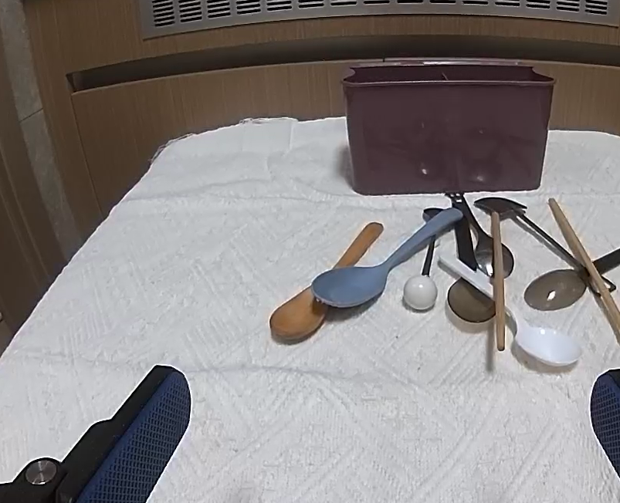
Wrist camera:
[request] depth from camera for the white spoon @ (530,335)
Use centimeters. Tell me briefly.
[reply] Depth: 25.5 cm.
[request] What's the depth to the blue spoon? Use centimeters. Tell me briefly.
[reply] About 32.4 cm.
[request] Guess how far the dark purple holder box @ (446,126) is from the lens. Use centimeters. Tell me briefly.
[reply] 38.6 cm.
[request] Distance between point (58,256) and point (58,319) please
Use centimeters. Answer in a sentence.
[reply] My estimate is 40.7 cm.
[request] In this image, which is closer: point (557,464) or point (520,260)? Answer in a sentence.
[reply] Point (557,464) is in front.
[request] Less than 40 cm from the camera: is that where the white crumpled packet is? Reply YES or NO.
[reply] I don't see any white crumpled packet in this image.
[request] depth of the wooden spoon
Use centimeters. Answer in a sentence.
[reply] I'd estimate 29.5 cm.
